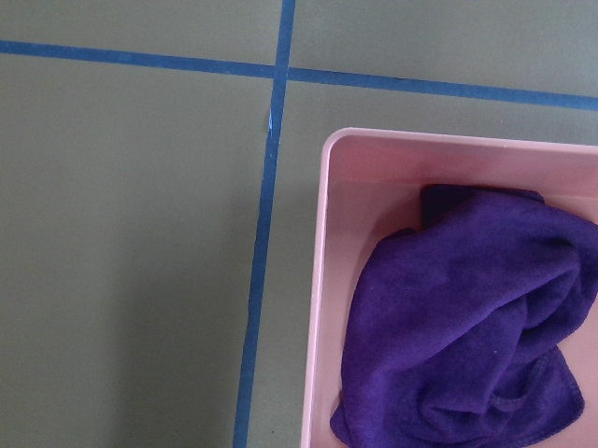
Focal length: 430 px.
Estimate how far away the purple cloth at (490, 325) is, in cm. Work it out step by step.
True span ≈ 15.5 cm
Opposite edges: (350, 308), (567, 335)
Span in the image = √((567 − 350)² + (335 − 308)²) = 219 px
Distance from the camera = focal length × true span ÷ span in the image = 430 × 15.5 ÷ 219 = 30.4 cm
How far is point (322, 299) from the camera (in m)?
0.324
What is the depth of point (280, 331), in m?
0.327
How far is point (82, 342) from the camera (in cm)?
32.7
